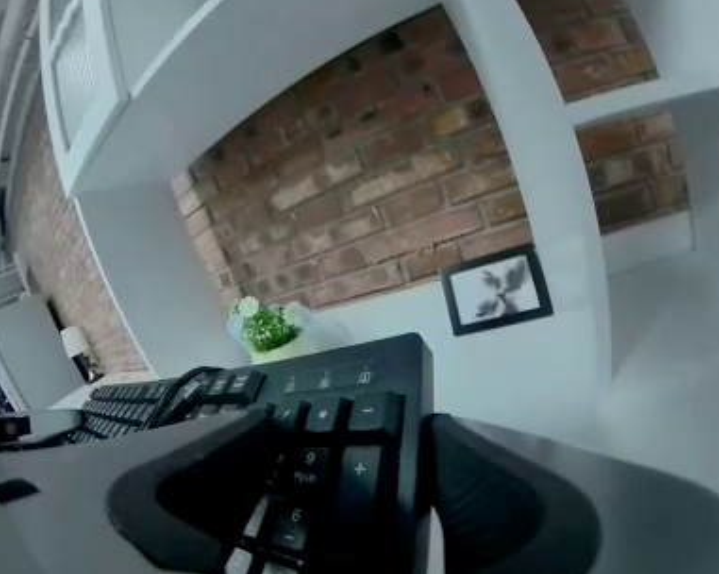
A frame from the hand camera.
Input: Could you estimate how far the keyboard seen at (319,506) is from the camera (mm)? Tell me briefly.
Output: The z-distance from the camera to the keyboard seen at (319,506) is 87 mm.
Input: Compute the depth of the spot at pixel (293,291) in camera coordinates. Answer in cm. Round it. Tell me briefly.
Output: The depth of the spot at pixel (293,291) is 68 cm.
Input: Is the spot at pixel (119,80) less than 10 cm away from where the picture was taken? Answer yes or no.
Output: No.
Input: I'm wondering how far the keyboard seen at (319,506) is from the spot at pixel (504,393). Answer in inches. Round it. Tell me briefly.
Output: Going straight from the spot at pixel (504,393) to the keyboard seen at (319,506) covers 11 in.
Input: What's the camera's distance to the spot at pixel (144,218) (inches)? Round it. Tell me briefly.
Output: The camera is separated from the spot at pixel (144,218) by 21 in.
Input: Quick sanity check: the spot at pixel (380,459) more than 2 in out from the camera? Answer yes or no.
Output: Yes.
